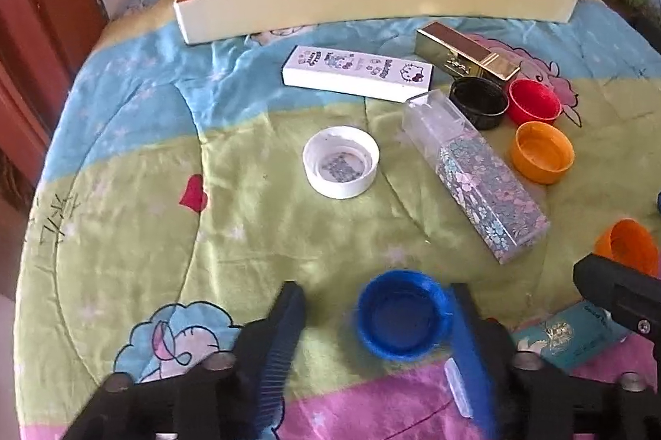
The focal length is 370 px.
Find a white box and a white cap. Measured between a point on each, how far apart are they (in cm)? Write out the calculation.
White box: at (369, 75), depth ≈ 17.5 cm
White cap: at (340, 158), depth ≈ 15.5 cm
Difference in the image plane ≈ 4.5 cm
Depth difference = 17.5 − 15.5 = 2.0 cm
Distance = √(difference in the image plane² + depth difference²) = √(4.5² + 2.0²) = 4.9 cm
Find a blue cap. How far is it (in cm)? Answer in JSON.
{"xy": [405, 312], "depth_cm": 12.2}
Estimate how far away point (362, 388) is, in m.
0.107
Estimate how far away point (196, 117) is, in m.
0.167
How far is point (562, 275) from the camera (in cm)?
13.3
